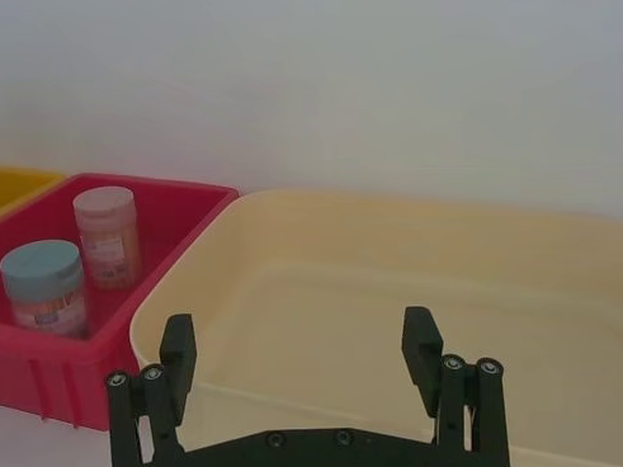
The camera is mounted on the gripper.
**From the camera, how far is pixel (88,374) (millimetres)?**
273mm

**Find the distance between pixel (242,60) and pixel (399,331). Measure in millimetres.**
262mm

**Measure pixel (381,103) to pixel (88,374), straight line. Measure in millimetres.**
298mm

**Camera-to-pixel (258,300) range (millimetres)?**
429mm

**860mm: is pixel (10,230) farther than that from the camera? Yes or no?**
no

